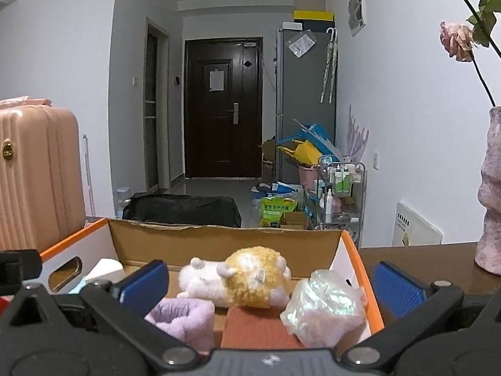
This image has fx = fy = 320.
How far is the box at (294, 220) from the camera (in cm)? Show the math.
True size: about 19.8 cm
Edge pixels: (279, 220), (308, 220)
Apparent size = 308 - 279 = 29 px
Distance = focal length * true size / apparent size = 320 * 19.8 / 29 = 218.5 cm
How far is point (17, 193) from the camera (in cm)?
33.0
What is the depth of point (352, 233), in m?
1.980
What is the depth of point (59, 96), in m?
2.294
